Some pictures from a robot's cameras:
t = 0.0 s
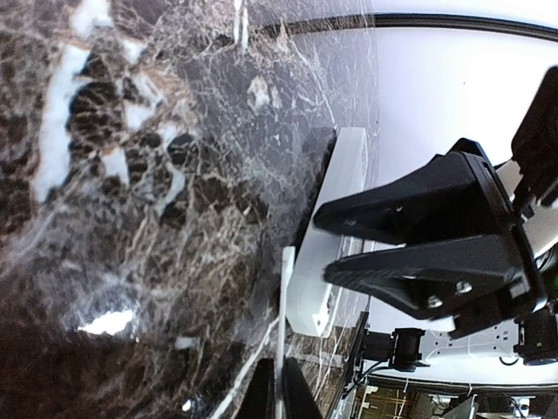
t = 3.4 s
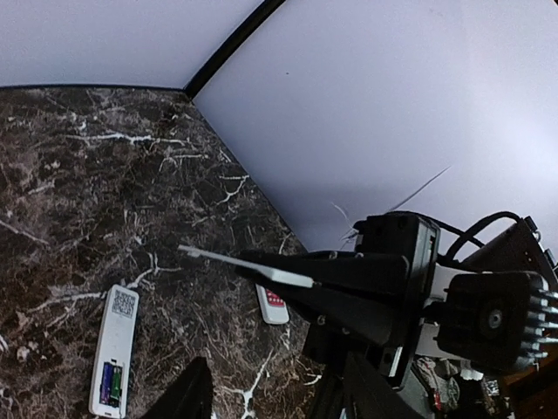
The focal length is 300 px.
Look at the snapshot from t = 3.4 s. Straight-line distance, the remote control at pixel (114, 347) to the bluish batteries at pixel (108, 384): 0.04 m.
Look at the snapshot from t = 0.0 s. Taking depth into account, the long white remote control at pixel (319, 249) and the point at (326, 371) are 0.20 m apart.
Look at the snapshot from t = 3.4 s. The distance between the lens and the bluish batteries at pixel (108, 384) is 0.23 m.
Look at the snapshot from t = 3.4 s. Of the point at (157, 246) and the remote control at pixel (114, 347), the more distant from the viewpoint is the point at (157, 246).
